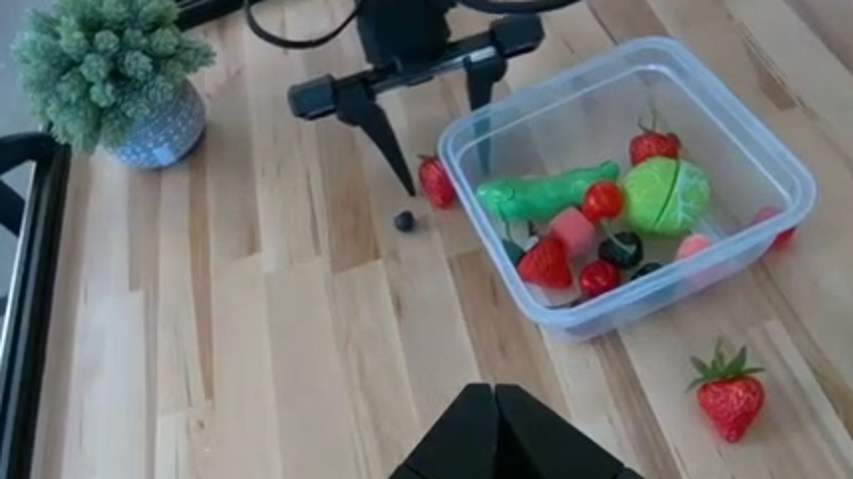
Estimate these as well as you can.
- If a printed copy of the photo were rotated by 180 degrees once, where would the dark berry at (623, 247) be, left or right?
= left
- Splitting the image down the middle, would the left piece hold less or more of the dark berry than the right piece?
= less
